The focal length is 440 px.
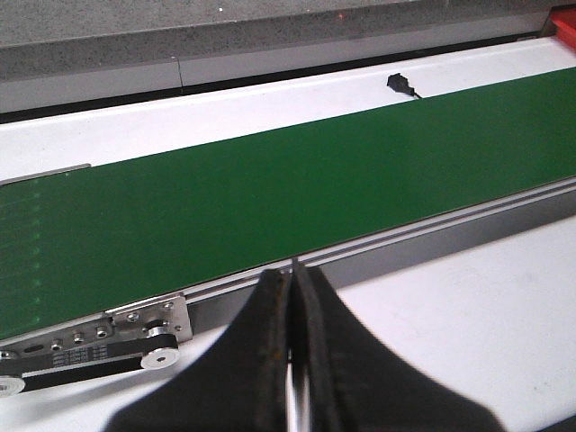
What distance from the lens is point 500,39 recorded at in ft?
2.362

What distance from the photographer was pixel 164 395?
62mm

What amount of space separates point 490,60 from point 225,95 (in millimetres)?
404

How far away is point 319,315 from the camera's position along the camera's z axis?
0.295 ft

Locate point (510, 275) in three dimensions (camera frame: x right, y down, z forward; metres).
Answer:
(0.206, 0.074, 0.413)

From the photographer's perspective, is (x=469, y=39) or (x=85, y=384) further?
(x=469, y=39)

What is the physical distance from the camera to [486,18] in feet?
2.198

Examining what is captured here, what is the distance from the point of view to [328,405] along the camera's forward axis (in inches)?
2.51

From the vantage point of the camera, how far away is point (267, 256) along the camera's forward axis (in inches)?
13.39

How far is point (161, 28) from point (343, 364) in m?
0.523

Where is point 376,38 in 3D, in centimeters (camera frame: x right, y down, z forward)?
(12.6, -22.5, 63.4)

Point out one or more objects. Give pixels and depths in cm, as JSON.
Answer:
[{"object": "green conveyor belt", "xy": [270, 199], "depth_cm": 38.0}, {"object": "white tabletop", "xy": [468, 305], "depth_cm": 39.1}]

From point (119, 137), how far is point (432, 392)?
20.76 inches

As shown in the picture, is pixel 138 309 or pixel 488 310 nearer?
pixel 138 309

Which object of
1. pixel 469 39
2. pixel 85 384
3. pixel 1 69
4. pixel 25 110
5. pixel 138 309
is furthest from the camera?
pixel 469 39

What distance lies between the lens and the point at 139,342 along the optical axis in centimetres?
31.1

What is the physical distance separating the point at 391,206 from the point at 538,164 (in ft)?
0.512

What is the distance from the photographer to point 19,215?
0.359 meters
